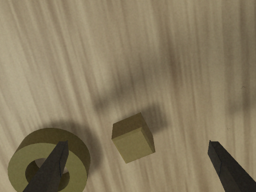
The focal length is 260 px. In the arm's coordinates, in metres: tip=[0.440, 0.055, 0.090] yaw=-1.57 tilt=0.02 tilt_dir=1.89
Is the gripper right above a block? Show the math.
Block: pixel (133, 138)
Going straight down, the gripper lands at: (138, 140)
Offset right in the image ≈ -0.003 m
Offset up in the image ≈ 0.002 m
Image right, in the arm's axes = (cos(yaw), sin(yaw)) = (cos(-1.57), sin(-1.57)) = (0.001, -1.000)
Image up, in the arm's axes = (-sin(yaw), cos(yaw)) = (1.000, 0.001)
Move = offset right × image right + offset up × image up = -0.003 × (0.001, -1.000) + 0.002 × (1.000, 0.001) = (0.002, 0.003) m
Target = tip + move = (0.440, 0.055) + (0.002, 0.003) = (0.442, 0.058) m
Length of the move = √(0.002² + 0.003²) = 0.004 m
Lined up (within 0.02 m)? 0.004 < 0.02, so yes
